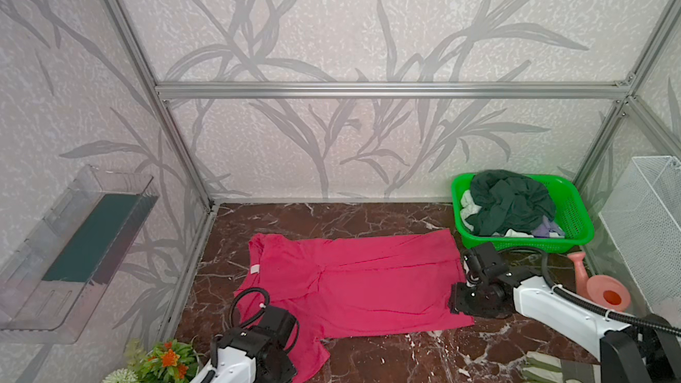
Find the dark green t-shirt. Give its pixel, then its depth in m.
(508, 200), 1.065 m
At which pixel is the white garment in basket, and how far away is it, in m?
(469, 207), 1.186 m
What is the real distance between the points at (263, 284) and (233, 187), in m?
0.394
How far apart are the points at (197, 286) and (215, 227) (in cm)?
21.2
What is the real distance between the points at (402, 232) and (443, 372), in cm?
43.6
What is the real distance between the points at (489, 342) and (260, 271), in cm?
63.6
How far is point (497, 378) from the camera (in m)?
0.878
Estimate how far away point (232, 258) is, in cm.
110.4
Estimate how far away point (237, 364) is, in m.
0.560
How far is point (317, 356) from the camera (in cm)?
89.6
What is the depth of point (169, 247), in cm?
108.5
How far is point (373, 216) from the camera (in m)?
1.211
